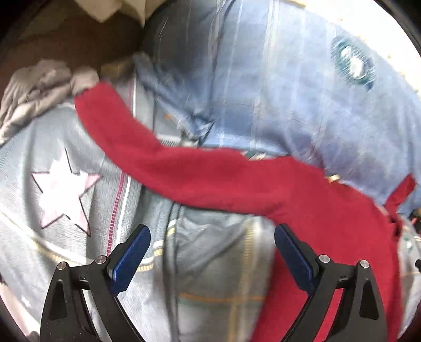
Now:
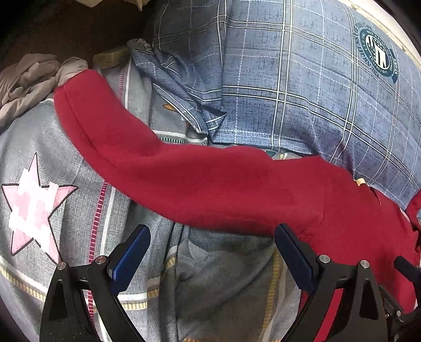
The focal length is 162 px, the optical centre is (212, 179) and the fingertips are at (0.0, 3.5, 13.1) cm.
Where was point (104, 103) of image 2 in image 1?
[119, 113]
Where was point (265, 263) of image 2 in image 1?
[241, 233]
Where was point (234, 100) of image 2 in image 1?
[221, 111]
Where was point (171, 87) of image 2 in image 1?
[169, 99]
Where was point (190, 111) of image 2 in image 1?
[184, 120]
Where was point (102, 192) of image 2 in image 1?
[121, 180]
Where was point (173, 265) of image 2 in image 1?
[173, 233]
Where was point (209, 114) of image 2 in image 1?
[199, 123]
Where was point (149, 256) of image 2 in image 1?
[156, 225]
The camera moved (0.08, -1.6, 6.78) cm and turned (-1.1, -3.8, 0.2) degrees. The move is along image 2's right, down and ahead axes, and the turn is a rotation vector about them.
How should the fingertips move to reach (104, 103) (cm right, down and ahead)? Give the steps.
Match in image 1: (119, 113)
Lens distortion: too large to triangulate
Estimated depth ≈ 15.6 cm
Right of the camera ≈ -13.7 cm
Down from the camera ≈ -9.6 cm
From the fingertips = (right, down, depth) − fingertips = (-13.7, -9.6, 15.6) − (0.0, 3.5, 13.1) = (-13.7, -13.1, 2.5) cm
Between the fingers? no
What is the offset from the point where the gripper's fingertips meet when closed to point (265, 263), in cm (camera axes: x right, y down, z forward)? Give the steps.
Match in image 1: (241, 233)
Lens distortion: too large to triangulate
Estimated depth ≈ 14.3 cm
Right of the camera ≈ 5.4 cm
Down from the camera ≈ 8.6 cm
From the fingertips = (right, down, depth) − fingertips = (5.4, 8.6, 14.3) − (0.0, 3.5, 13.1) = (5.4, 5.1, 1.2) cm
Between the fingers? no
